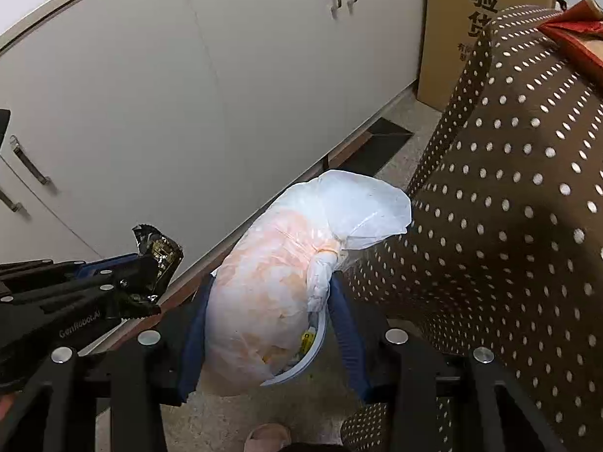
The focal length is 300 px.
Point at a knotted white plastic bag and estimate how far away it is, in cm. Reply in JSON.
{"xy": [275, 276], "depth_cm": 10.7}
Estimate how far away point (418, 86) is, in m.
1.123
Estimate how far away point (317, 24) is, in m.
0.605
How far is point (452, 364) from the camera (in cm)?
6.3
